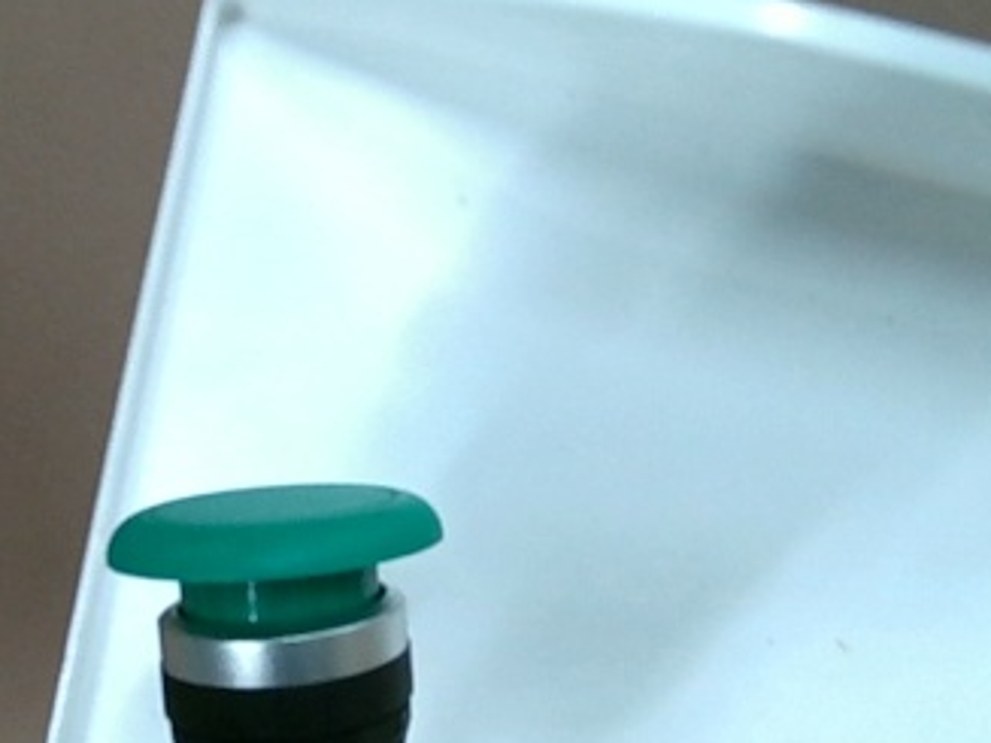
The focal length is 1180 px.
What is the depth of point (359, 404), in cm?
24.9
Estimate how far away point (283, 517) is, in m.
0.136
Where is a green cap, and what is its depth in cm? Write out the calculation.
Pixel: (271, 562)
Endpoints: (110, 561), (380, 561)
Span in pixels = 380 - 110 = 270 px
True span ≈ 3.2 cm
Depth = focal length × true span / span in pixels = 1180 × 3.2 / 270 = 14.0 cm
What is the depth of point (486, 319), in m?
0.250
